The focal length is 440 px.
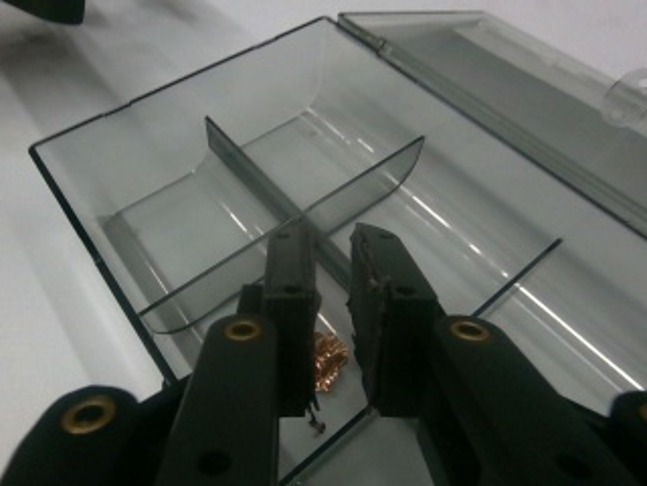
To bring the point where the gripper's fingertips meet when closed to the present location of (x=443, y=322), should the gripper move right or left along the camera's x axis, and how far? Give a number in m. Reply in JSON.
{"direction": "right", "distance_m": 0.021}

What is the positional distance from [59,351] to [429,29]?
0.246 metres

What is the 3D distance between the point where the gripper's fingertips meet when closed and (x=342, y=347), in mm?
40

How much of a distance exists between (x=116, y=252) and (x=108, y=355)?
39 mm

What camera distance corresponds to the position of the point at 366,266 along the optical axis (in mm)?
90

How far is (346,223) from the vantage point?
0.574 ft

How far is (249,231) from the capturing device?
0.169 meters

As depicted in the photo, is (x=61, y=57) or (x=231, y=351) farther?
(x=61, y=57)

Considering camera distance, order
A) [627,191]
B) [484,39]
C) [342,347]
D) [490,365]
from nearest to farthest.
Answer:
[490,365] < [342,347] < [627,191] < [484,39]

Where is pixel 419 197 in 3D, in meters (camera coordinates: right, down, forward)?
(0.039, -0.018, 0.183)

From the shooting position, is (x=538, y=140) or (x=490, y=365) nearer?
(x=490, y=365)

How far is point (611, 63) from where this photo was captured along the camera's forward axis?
24.6 centimetres

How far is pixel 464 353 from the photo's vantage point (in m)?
0.067

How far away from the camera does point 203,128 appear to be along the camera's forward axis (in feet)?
0.557

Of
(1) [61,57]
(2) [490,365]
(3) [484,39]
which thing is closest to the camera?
(2) [490,365]

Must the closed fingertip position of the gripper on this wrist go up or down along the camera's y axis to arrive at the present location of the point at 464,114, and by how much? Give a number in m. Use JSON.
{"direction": "up", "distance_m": 0.049}

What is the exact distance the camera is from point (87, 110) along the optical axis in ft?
0.667

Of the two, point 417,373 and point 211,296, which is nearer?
point 417,373

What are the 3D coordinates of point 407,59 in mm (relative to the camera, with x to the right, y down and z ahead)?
(30, -66, 161)

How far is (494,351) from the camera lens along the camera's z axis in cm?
6.8

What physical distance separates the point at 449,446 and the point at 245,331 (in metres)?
0.037

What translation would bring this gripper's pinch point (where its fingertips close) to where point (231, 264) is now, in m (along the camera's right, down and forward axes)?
(-0.028, 0.000, 0.023)

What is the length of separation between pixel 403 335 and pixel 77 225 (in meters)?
0.089

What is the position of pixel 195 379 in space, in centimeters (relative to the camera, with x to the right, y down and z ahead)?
(-1.8, 1.9, 6.0)

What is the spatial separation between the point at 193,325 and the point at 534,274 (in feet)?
0.407

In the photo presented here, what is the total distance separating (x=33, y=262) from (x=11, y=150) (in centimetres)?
6.5

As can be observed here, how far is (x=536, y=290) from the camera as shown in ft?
0.532
